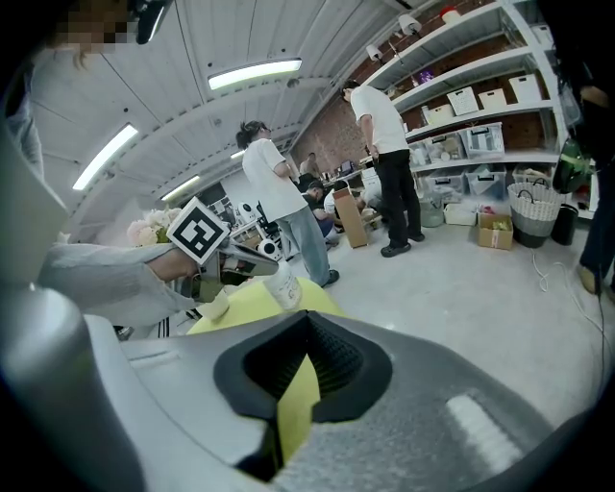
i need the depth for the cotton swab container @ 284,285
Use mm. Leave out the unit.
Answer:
275
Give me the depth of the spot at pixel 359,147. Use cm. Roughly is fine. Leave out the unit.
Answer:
253
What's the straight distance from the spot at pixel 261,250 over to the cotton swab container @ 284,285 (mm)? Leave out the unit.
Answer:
2041
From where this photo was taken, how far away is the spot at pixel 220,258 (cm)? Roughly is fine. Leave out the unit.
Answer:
20
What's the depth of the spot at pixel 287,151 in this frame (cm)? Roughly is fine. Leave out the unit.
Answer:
499
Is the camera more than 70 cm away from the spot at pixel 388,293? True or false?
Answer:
true
